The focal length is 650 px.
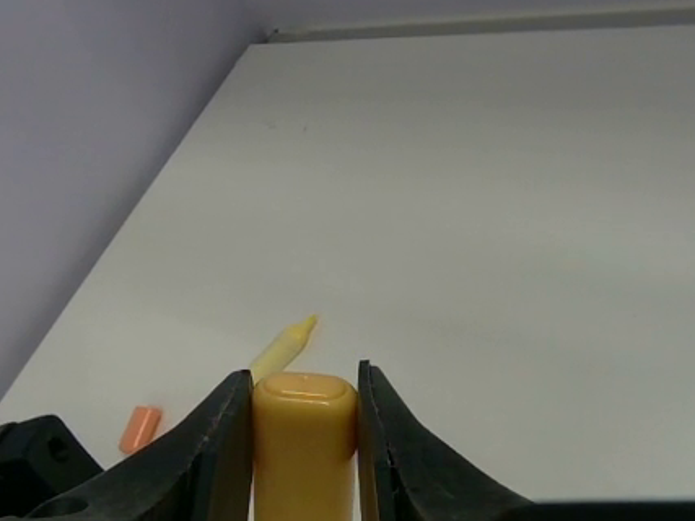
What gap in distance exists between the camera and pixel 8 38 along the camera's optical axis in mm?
620

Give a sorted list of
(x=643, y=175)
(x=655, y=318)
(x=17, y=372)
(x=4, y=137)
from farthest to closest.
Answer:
(x=17, y=372), (x=4, y=137), (x=643, y=175), (x=655, y=318)

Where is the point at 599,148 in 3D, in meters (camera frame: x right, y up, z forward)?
(0.188, 0.083, 0.491)

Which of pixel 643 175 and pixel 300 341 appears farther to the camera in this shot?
pixel 300 341

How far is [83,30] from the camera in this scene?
26.61 inches

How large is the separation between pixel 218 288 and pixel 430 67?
294 mm

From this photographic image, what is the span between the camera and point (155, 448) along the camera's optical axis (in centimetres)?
9.6

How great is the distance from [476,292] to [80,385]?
0.384 meters

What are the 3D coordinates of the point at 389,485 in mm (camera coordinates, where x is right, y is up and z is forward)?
(5, -29, 83)

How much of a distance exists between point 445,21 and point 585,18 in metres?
0.154

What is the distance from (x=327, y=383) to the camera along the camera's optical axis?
139 millimetres

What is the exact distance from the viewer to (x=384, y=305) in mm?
496

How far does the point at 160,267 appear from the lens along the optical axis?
64.6cm

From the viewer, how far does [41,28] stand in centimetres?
64.2

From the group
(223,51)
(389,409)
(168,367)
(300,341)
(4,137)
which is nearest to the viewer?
(389,409)

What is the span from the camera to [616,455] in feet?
1.191

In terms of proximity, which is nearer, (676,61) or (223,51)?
(676,61)

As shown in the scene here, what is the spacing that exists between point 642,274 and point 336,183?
28.4cm

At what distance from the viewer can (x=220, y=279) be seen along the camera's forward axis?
1.957 feet

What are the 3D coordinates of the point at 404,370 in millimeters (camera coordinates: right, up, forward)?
(40, -78, 455)

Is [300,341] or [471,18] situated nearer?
[300,341]

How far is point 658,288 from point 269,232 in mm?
336

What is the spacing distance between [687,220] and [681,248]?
0.022 meters
